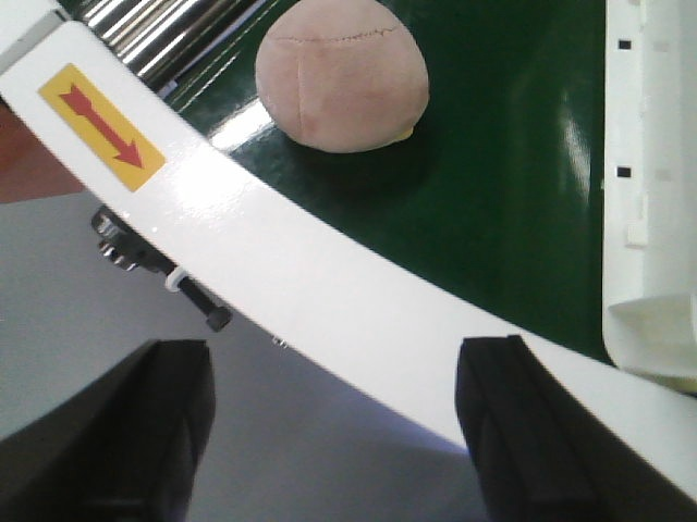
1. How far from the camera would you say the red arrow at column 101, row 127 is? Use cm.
Close to 30.3 cm.
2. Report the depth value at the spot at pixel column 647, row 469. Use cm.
7.2 cm.
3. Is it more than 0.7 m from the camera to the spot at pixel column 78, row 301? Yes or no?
Yes.
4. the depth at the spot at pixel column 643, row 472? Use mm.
71 mm, roughly.
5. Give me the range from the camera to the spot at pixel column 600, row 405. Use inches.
Maybe 9.6 in.
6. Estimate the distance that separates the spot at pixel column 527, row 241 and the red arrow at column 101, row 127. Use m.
Somewhere around 0.246 m.
